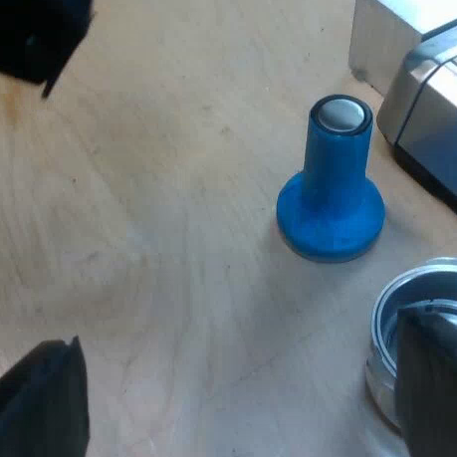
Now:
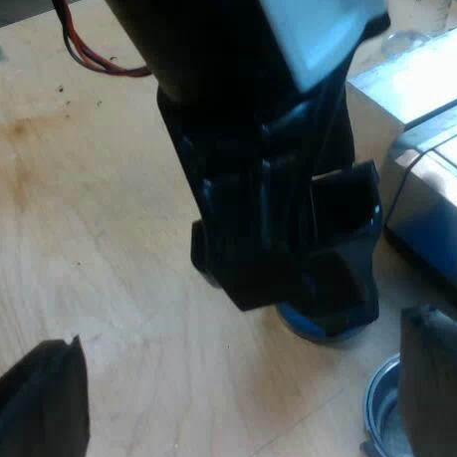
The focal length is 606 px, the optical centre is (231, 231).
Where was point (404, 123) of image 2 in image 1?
[422, 34]
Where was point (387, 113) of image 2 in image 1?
[404, 22]
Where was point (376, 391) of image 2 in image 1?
[385, 308]
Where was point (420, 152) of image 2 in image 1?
[438, 63]
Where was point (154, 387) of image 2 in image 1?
[153, 306]
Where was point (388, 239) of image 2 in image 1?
[396, 158]
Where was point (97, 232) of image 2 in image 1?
[93, 149]
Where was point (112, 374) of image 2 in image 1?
[109, 292]
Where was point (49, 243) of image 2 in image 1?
[43, 159]
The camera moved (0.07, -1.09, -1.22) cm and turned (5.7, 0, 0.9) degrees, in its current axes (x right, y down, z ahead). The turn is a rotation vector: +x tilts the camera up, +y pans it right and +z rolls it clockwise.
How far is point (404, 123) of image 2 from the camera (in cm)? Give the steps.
Same point in image 1: (422, 34)
Lens distortion: small
With the camera's turn undone = (422, 34) rotated by (-5.7, 0, -0.9) degrees = (414, 96)
Parallax in y = 96 - 123 = -27 px
Pixels from centre = 96 - 231 = -135 px
Depth = (focal length * move down - pixels from centre * move ahead) / parallax = (606 * (-1.09) - (-135) * (-1.22)) / (-27) = (-660.54 - 164.7) / (-27) = -825.24 / (-27) = 30.6 cm
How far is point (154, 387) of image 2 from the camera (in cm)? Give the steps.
Same point in image 1: (153, 306)
Lens distortion: small
With the camera's turn undone = (153, 306) rotated by (-5.7, 0, -0.9) degrees = (153, 369)
Parallax in y = 369 - 387 = -18 px
Pixels from centre = 369 - 231 = 138 px
Depth = (focal length * move down - pixels from centre * move ahead) / parallax = (606 * (-1.09) - 138 * (-1.22)) / (-18) = (-660.54 - (-168.36)) / (-18) = -492.18 / (-18) = 27.3 cm
